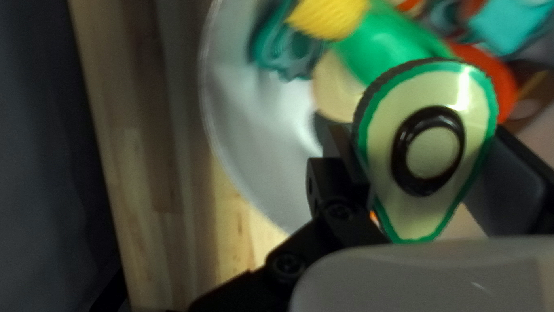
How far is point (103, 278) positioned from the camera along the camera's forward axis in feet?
1.90

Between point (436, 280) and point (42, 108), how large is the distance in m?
0.46

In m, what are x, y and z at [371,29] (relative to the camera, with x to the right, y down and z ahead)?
(0.045, -0.061, 0.208)

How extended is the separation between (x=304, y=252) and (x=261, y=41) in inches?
5.88

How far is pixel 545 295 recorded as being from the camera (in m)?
0.07

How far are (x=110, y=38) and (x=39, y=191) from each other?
7.68 inches

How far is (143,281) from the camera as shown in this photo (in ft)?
1.61

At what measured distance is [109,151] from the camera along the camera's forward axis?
0.42m

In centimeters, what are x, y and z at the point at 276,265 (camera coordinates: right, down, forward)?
(0.0, 2.6, 10.0)

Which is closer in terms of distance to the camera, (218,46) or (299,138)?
(218,46)

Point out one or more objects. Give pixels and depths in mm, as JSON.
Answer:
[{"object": "pot", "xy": [230, 87], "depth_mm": 219}, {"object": "avocado slice", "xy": [390, 120], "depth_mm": 132}]

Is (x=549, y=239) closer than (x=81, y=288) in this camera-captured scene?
Yes

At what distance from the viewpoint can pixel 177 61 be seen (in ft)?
1.20

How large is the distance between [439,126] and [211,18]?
10.5 cm

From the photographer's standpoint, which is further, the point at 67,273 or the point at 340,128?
the point at 67,273

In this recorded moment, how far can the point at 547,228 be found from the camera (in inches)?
4.82

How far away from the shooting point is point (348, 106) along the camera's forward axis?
226 millimetres

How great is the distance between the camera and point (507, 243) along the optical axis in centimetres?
8.2
